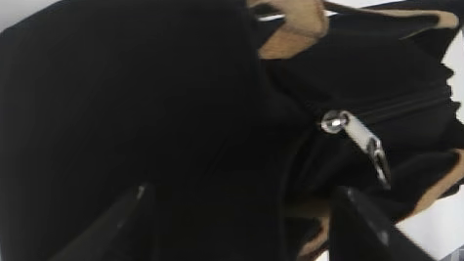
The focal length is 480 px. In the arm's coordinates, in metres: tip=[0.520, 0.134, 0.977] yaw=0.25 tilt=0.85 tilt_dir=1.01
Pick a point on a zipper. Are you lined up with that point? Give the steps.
Zipper: at (400, 108)
Where the gripper would land if it went straight down: (9, 199)
Offset right in the image ≈ 0.129 m
Offset up in the image ≈ 0.047 m
Image right, in the arm's axes = (cos(yaw), sin(yaw)) = (cos(0.25), sin(0.25)) = (0.969, 0.247)
Image up, in the arm's axes = (-sin(yaw), cos(yaw)) = (-0.247, 0.969)
Move = offset right × image right + offset up × image up = 0.129 × (0.969, 0.247) + 0.047 × (-0.247, 0.969) = (0.113, 0.077) m
Target = tip + move = (0.520, 0.134) + (0.113, 0.077) = (0.633, 0.211) m
Length of the move = √(0.113² + 0.077²) = 0.137 m
Lined up (within 0.02 m)? 0.137 ≥ 0.02, so no
